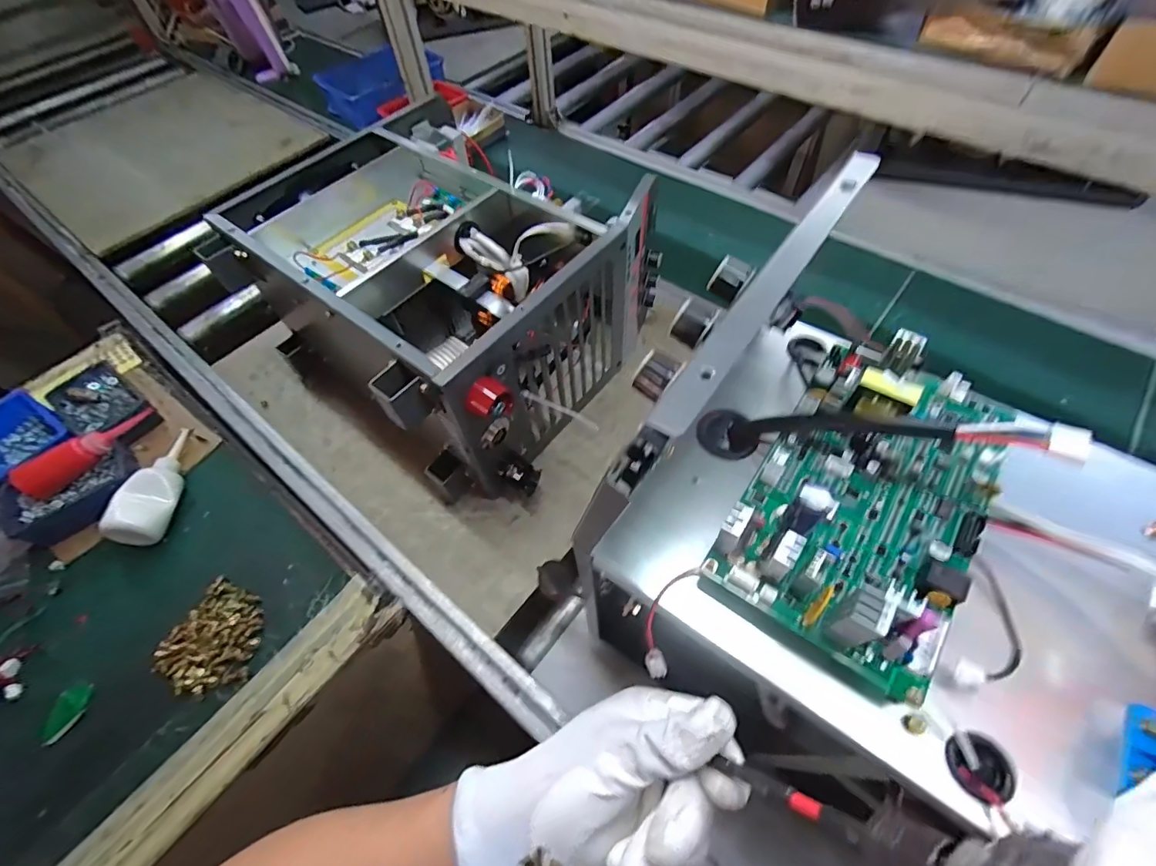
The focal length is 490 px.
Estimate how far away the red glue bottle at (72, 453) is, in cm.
66.4
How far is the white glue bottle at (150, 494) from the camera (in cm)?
66.4
